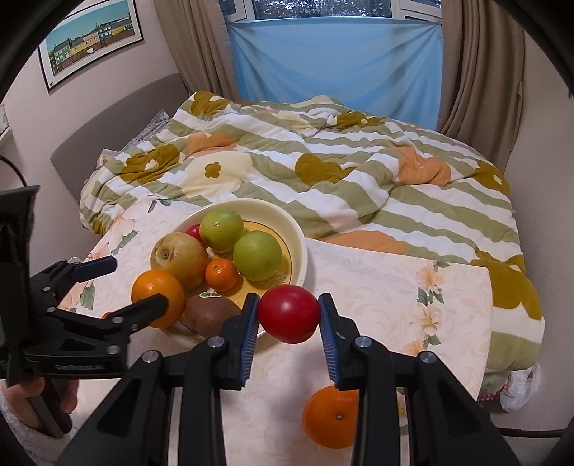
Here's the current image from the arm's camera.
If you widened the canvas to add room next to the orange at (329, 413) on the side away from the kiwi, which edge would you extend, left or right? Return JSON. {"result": "right"}
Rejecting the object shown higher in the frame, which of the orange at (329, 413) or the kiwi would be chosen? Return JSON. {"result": "the orange"}
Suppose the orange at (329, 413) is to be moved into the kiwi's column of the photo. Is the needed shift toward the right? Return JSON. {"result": "no"}
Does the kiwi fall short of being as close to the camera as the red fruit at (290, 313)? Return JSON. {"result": "yes"}
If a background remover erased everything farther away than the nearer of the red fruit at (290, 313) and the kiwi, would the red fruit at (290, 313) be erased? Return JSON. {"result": "no"}
